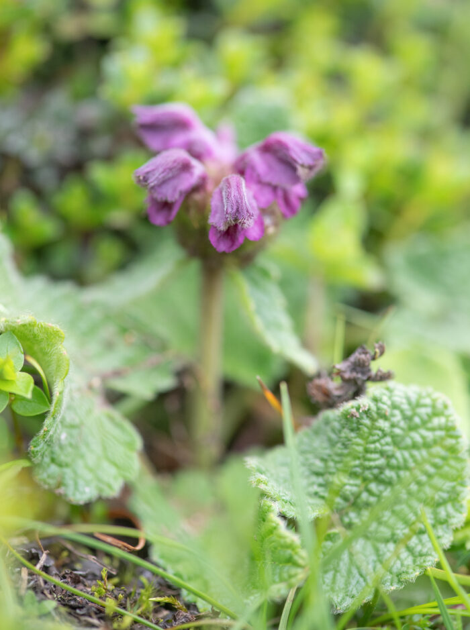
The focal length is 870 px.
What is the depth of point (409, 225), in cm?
30.2
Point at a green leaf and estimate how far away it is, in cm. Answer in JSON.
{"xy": [220, 535], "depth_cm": 21.7}
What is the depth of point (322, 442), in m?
0.192
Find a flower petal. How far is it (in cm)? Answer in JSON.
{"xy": [175, 129], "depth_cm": 21.4}
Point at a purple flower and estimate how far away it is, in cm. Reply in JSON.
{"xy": [280, 170], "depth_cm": 19.9}
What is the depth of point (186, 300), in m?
0.269
